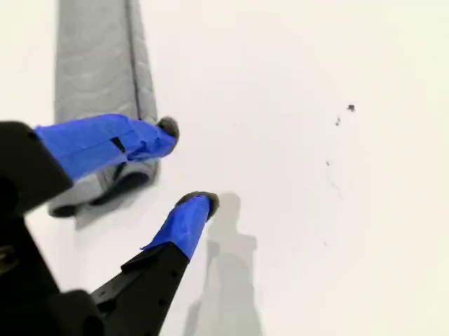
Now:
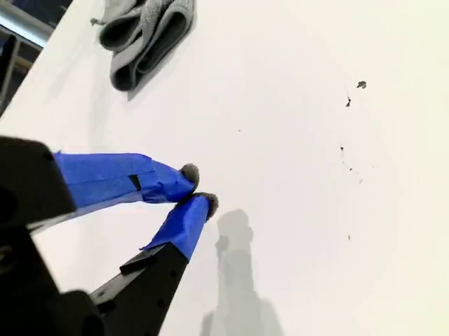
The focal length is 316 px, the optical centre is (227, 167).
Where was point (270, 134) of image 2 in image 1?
[263, 137]
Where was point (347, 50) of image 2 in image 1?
[342, 71]
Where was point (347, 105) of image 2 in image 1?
[336, 124]
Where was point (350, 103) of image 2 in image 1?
[339, 123]
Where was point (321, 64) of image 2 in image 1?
[317, 79]
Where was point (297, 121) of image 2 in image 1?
[290, 130]
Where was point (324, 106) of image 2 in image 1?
[316, 121]
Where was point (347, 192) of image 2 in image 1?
[328, 204]
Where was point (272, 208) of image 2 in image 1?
[260, 207]
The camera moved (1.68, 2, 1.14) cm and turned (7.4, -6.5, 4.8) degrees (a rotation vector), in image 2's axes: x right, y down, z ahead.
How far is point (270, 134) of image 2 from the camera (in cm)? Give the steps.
In image 1: (263, 137)
Lens distortion: small
With the camera's turn undone = (263, 137) rotated by (-7.4, 6.5, -4.8) degrees = (299, 173)
Shift in y = 173 - 134 = 39 px
Pixels from centre = 173 - 167 = 6 px
Depth = (focal length × move down - pixels from centre × move ahead) / shift = (316 × 2 - 6 × 1.14) / 39 = (632 - 6.84) / 39 = 625.16 / 39 = 16.0 cm
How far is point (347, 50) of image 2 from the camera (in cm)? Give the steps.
In image 1: (342, 71)
Lens distortion: small
With the camera's turn undone = (342, 71) rotated by (-7.4, 6.5, -4.8) degrees = (373, 100)
Shift in y = 100 - 50 = 50 px
Pixels from centre = 100 - 167 = -67 px
Depth = (focal length × move down - pixels from centre × move ahead) / shift = (316 × 2 - (-67) × 1.14) / 50 = (632 - (-76.38)) / 50 = 708.38 / 50 = 14.2 cm
